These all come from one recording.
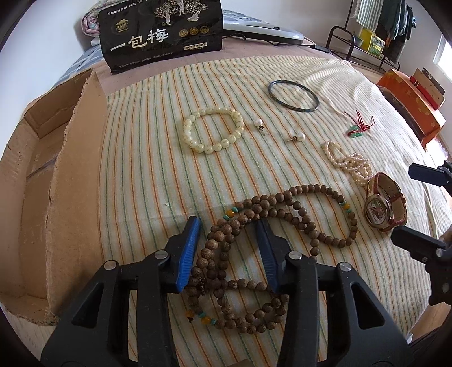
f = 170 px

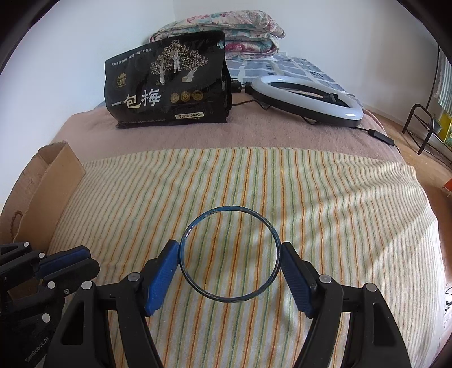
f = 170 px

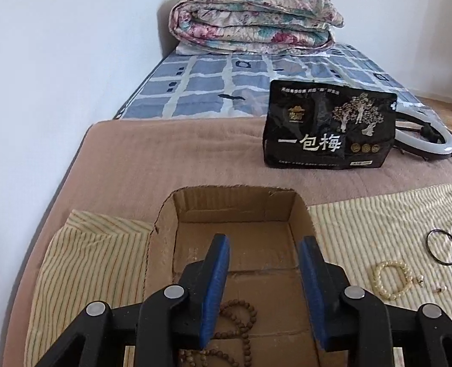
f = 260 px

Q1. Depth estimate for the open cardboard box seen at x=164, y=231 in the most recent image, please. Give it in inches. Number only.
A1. 12.0

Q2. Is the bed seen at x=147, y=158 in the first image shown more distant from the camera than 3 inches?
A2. Yes

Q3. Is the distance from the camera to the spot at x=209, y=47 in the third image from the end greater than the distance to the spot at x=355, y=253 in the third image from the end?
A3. Yes

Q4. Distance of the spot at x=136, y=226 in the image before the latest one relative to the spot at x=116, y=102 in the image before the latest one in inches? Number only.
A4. 9.7

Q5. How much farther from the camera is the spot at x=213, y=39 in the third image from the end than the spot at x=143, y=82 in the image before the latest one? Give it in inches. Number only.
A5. 1.7

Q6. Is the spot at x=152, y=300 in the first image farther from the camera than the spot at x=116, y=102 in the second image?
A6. No

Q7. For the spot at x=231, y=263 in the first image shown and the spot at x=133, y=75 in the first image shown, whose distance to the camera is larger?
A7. spot at x=133, y=75 in the first image shown

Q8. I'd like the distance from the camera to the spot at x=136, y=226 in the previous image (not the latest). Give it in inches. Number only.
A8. 5.8

